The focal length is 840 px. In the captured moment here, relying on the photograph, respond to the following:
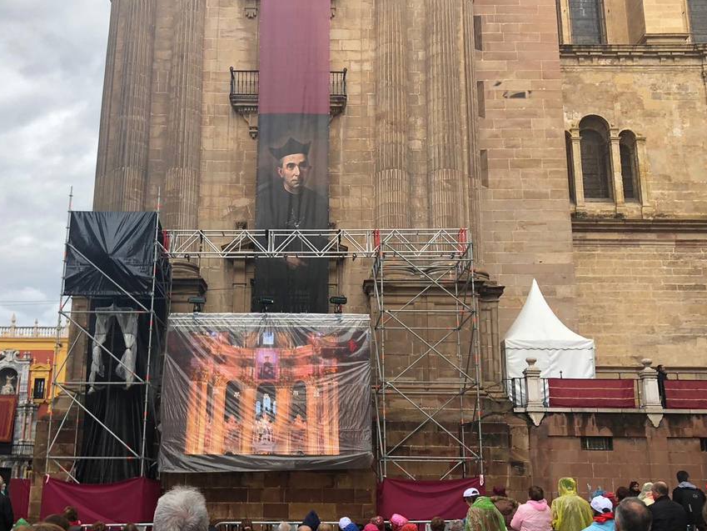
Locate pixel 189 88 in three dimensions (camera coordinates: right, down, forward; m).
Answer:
(-4.91, -5.28, 24.98)

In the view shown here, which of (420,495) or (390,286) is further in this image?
(390,286)

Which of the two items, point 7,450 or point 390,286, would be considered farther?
point 7,450

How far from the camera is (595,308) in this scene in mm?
32991

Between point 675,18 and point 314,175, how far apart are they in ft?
78.0

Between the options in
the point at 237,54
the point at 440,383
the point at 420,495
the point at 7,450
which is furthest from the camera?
the point at 7,450

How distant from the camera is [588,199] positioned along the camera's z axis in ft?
115

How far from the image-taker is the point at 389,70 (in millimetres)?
25346

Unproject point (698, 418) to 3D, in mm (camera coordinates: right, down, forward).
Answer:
(8626, 3848, 21518)

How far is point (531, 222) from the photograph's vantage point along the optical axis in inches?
1122

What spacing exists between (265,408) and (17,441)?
45948mm

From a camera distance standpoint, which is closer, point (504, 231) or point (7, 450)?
point (504, 231)

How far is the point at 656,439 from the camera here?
21.2m

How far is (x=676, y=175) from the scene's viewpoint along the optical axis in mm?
35082

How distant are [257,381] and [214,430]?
1520 millimetres

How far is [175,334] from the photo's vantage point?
1981 cm

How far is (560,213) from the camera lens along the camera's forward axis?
2851 centimetres

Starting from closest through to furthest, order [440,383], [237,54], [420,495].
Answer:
[420,495]
[440,383]
[237,54]

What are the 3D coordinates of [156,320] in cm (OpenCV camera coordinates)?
(-513, 143, 2155)

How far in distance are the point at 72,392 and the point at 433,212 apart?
36.1 ft

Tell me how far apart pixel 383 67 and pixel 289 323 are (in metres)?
9.35

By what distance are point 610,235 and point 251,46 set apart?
1637 centimetres

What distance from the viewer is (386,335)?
22838 millimetres
